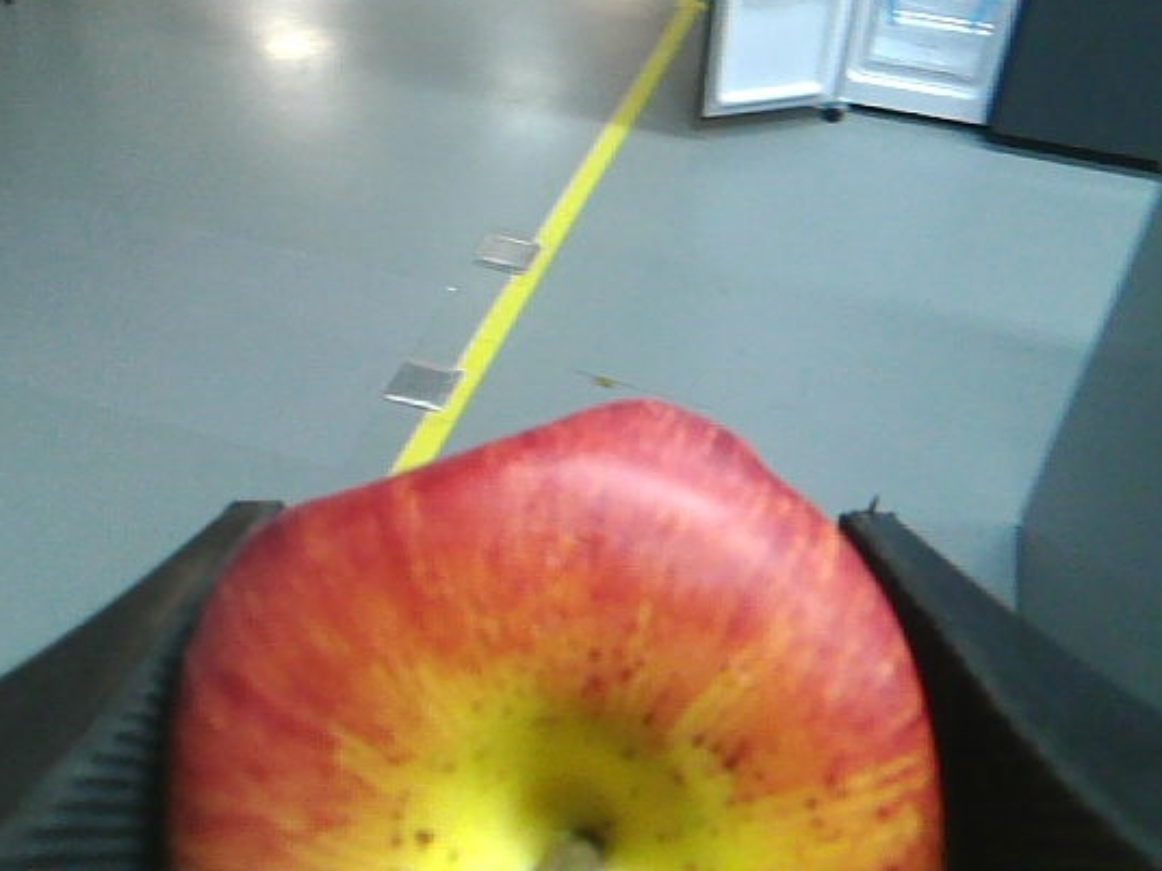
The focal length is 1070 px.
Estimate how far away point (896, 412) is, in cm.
188.1
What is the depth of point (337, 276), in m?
2.15
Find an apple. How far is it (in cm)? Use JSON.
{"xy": [577, 644], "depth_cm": 8.7}
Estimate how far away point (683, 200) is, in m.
2.40
